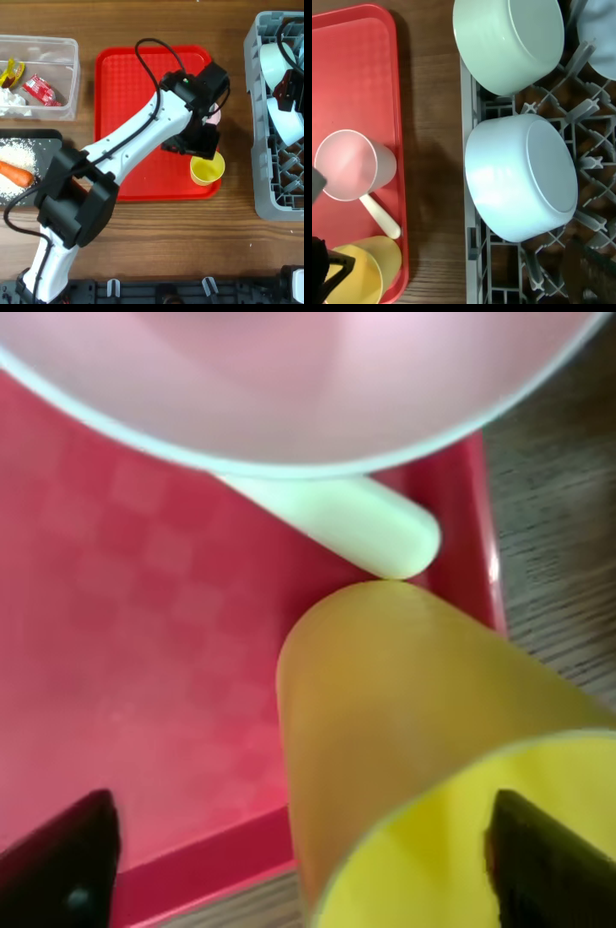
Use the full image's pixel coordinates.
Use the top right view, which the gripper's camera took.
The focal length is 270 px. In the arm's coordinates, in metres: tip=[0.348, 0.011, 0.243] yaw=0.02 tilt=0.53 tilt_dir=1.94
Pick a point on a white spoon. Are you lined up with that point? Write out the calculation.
White spoon: at (381, 218)
Where the gripper would land: (474, 205)
Offset right in the picture ≈ -0.133 m
Offset up in the picture ≈ -0.035 m
Picture right, in the arm's axes = (cos(yaw), sin(yaw)) = (cos(0.02), sin(0.02)) = (1.000, 0.020)
Picture up, in the arm's axes = (-sin(yaw), cos(yaw)) = (-0.020, 1.000)
Move = offset right × picture right + offset up × picture up = -0.133 × (1.000, 0.020) + (-0.035) × (-0.020, 1.000) = (-0.132, -0.038) m
New position = tip + move = (0.348, 0.011) + (-0.132, -0.038) = (0.216, -0.027) m
Length of the move = √((-0.132)² + (-0.038)²) = 0.137 m
Lined up (within 0.02 m)? 0.137 ≥ 0.02, so no
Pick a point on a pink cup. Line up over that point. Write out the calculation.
Pink cup: at (348, 164)
Where the gripper would land: (474, 205)
Offset right in the picture ≈ -0.159 m
Offset up in the picture ≈ 0.034 m
Picture right, in the arm's axes = (cos(yaw), sin(yaw)) = (cos(0.02), sin(0.02)) = (1.000, 0.020)
Picture up, in the arm's axes = (-sin(yaw), cos(yaw)) = (-0.020, 1.000)
Move = offset right × picture right + offset up × picture up = -0.159 × (1.000, 0.020) + 0.034 × (-0.020, 1.000) = (-0.160, 0.031) m
New position = tip + move = (0.348, 0.011) + (-0.160, 0.031) = (0.188, 0.042) m
Length of the move = √((-0.160)² + 0.031²) = 0.163 m
Lined up already (within 0.02 m)? 0.163 ≥ 0.02, so no
